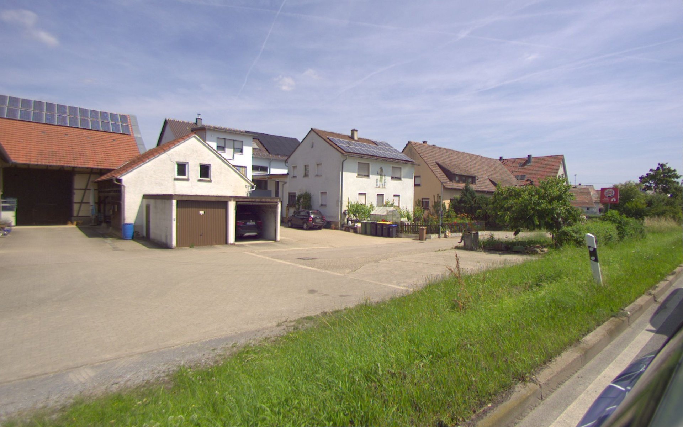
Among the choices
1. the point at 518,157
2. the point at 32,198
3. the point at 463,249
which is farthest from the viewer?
the point at 518,157

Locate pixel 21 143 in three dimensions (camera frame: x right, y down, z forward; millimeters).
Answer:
(-23896, -4783, 26753)

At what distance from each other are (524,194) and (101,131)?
35.0m

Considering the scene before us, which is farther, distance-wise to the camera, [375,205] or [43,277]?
[375,205]

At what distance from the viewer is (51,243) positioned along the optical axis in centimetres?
1788

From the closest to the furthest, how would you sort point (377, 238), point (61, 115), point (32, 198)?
point (377, 238)
point (32, 198)
point (61, 115)

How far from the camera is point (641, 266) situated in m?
8.23

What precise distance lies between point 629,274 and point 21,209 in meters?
35.9

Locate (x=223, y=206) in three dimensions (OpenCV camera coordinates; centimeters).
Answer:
(-595, -12, 1858)

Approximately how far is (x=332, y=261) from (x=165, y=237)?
29.6 ft

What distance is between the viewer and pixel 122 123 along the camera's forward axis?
34.6 meters

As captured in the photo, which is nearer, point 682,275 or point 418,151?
point 682,275

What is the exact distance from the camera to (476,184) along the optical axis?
46.8m

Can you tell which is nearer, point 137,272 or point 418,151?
point 137,272

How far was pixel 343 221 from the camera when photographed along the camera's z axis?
105ft

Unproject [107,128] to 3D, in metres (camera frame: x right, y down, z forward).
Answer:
(-21.37, -7.28, 32.92)

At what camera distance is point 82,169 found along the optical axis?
29291mm

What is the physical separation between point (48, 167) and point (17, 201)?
3.19 meters

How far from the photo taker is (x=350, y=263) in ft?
43.7

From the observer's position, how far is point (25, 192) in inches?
1063

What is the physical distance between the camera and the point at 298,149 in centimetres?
3652

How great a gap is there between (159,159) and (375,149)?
67.7 ft

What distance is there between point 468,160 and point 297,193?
2867 centimetres
